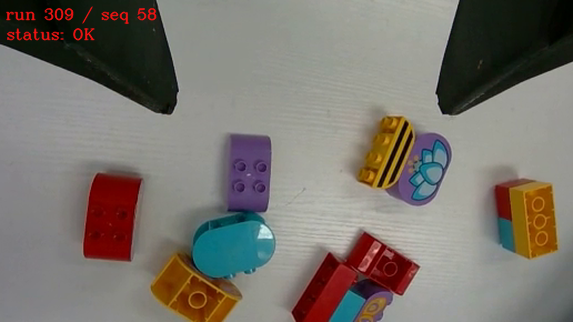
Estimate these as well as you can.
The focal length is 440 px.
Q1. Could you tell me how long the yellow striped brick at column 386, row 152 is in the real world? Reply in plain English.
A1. About 62 mm.

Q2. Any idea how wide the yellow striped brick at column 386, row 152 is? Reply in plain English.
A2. 32 mm wide.

